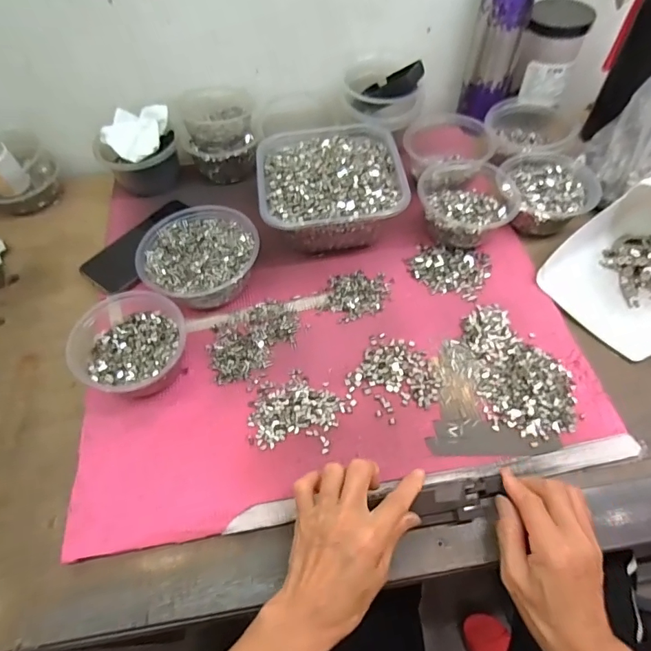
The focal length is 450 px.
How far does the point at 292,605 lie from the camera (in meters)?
0.33

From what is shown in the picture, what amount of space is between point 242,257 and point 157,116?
25.9 centimetres

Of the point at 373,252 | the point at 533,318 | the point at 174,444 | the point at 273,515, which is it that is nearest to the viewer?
the point at 273,515

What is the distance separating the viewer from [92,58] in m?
0.58

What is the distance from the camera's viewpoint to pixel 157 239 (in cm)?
52.6

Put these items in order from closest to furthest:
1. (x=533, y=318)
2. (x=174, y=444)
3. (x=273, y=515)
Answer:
(x=273, y=515)
(x=174, y=444)
(x=533, y=318)

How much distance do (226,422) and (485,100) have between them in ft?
1.89

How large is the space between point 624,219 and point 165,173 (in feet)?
1.98

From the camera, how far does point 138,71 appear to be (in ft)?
1.94

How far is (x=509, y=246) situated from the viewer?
0.56m

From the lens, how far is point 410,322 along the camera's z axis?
50.4cm

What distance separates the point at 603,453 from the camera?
1.348 ft

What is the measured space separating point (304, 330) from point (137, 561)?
0.27 m

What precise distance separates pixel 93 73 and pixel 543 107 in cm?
59.9

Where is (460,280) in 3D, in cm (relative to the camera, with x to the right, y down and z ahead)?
(15.8, -5.3, 52.8)

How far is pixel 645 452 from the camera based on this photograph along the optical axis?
0.42 meters

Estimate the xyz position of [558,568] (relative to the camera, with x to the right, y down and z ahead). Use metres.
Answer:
(0.167, 0.174, 0.323)

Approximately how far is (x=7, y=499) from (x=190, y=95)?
533 mm

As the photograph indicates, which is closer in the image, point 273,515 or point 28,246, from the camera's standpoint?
point 273,515

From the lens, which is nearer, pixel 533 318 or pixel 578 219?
pixel 533 318

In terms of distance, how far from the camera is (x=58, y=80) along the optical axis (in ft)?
1.95

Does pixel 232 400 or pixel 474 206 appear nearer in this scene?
pixel 232 400

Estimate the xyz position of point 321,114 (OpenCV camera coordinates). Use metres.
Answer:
(-0.006, -0.296, 0.633)
